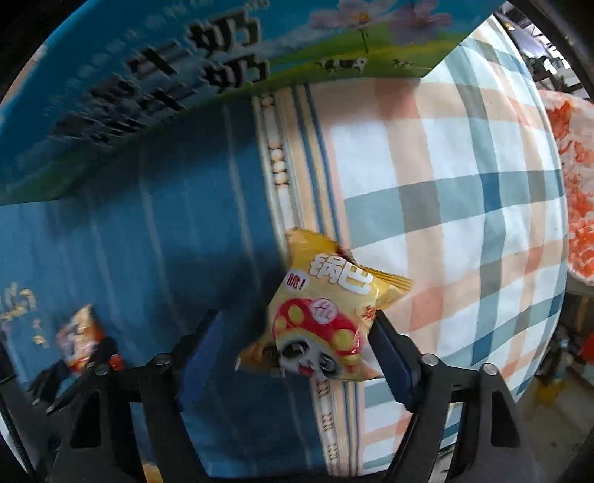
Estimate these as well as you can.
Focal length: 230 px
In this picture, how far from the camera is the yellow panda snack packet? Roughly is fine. 0.10 m
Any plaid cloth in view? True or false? true
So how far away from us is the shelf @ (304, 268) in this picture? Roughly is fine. not in the image
